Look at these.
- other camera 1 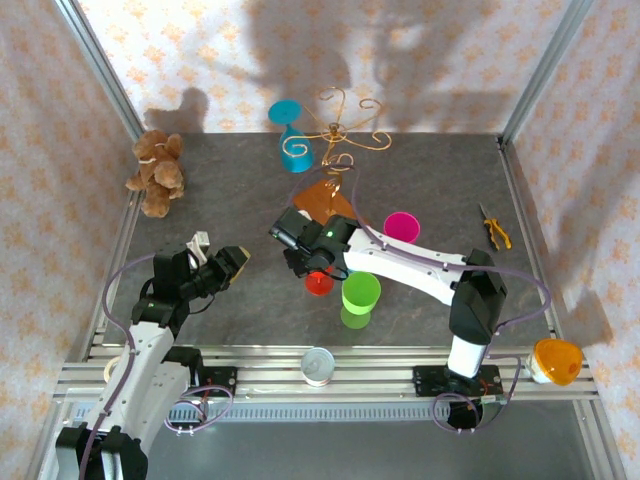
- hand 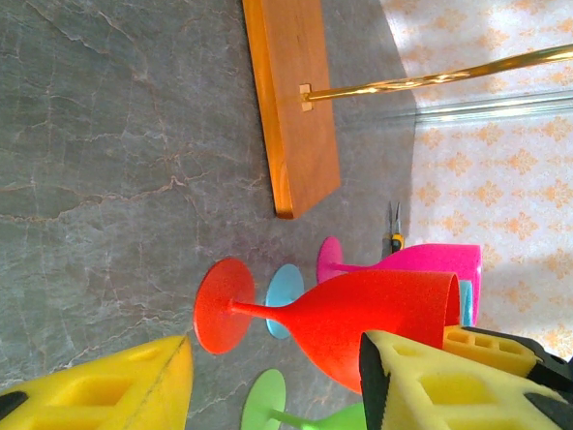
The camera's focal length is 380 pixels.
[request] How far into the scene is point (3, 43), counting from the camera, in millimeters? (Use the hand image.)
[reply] 161 millimeters
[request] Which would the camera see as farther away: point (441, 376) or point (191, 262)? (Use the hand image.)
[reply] point (191, 262)
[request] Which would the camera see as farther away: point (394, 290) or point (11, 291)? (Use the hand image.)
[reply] point (394, 290)
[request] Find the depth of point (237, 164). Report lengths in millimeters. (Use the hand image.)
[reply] 311 millimeters
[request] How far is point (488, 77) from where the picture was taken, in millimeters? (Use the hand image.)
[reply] 801 millimeters
